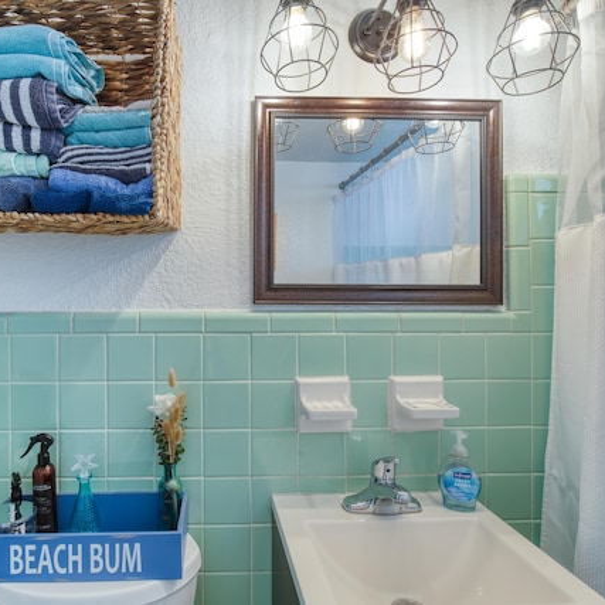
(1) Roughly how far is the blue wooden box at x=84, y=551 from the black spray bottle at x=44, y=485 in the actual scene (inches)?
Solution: They're about 7.2 in apart.
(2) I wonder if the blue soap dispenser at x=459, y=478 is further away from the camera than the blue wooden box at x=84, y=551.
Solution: yes
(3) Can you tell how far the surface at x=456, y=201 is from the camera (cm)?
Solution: The camera is 132.7 cm from the surface at x=456, y=201.
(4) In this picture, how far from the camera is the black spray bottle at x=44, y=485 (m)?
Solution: Looks like 1.208 m.
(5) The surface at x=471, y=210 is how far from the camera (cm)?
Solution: Somewhere near 132.9 cm.
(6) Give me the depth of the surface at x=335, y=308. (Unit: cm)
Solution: About 133.6 cm.
